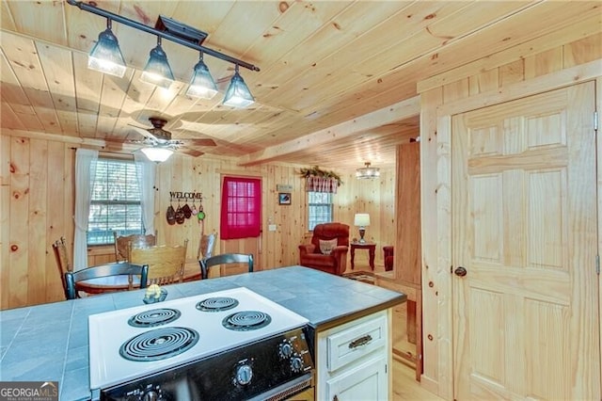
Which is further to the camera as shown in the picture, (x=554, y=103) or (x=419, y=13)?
(x=554, y=103)

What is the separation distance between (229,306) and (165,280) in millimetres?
1924

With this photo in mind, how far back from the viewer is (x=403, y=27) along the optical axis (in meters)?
1.49

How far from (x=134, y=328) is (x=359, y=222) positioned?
5677 mm

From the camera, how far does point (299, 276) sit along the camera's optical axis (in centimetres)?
205

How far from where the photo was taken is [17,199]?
3.48 meters

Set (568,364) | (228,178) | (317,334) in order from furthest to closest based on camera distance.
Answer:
1. (228,178)
2. (568,364)
3. (317,334)

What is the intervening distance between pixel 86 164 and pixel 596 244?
5043 mm

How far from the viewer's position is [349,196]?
7230 millimetres

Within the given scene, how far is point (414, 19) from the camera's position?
1423mm

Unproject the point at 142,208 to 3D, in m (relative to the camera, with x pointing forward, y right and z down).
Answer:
(4.23, -2.32, 0.12)

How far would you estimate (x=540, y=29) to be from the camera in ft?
5.06

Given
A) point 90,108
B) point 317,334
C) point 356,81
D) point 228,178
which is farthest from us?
point 228,178

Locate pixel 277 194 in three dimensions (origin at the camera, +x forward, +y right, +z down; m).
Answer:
(5.81, -0.48, -0.12)

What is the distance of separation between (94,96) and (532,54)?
313 centimetres

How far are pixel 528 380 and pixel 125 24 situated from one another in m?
2.91

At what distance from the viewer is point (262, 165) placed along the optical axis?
555 centimetres

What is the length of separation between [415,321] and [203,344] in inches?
94.4

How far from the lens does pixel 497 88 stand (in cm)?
183

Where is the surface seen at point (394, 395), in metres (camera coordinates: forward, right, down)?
(2.16, 0.70, 1.46)

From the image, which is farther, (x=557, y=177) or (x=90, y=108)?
(x=90, y=108)

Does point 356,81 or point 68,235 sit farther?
point 68,235

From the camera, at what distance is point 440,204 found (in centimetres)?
212
